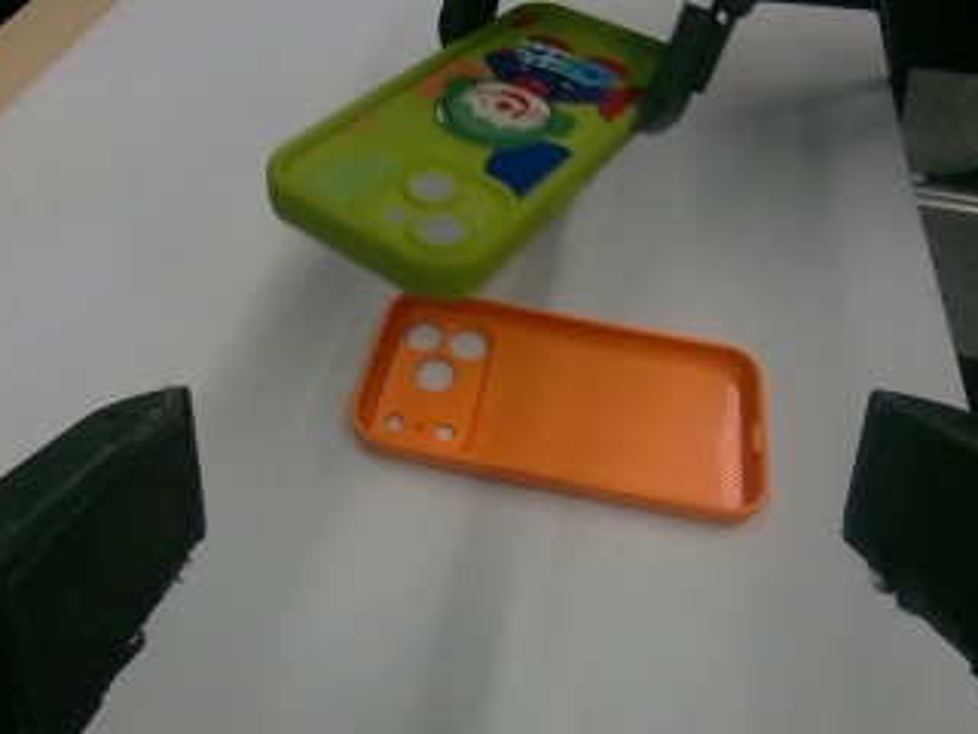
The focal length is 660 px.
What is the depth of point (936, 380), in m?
0.273
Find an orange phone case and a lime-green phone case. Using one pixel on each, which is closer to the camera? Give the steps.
Orange phone case: pixel (588, 408), depth ≈ 26.1 cm
Lime-green phone case: pixel (435, 172), depth ≈ 19.2 cm
Compare the depths: 19.2 < 26.1
Closer to the camera: lime-green phone case
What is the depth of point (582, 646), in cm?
21.1
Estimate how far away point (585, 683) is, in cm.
20.4
